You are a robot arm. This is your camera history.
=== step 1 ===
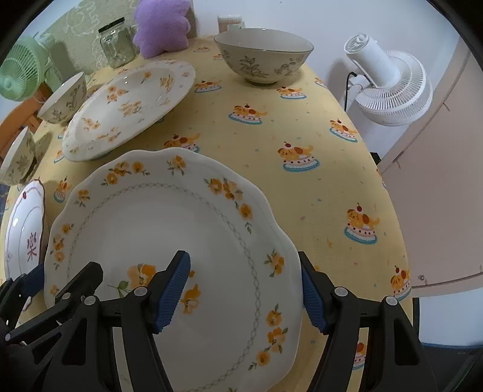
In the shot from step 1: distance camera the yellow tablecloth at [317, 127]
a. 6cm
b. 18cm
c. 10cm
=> b. 18cm
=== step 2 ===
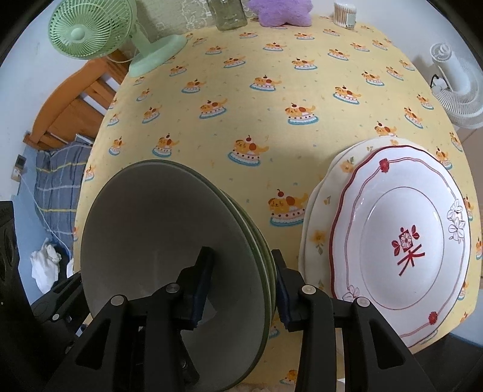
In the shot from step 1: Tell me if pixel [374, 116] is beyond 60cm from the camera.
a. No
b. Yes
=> a. No
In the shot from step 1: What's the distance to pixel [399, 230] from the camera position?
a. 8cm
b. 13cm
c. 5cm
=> b. 13cm
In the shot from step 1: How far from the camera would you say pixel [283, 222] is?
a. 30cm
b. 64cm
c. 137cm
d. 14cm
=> d. 14cm
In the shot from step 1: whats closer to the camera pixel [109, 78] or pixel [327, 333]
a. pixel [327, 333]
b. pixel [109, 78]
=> a. pixel [327, 333]
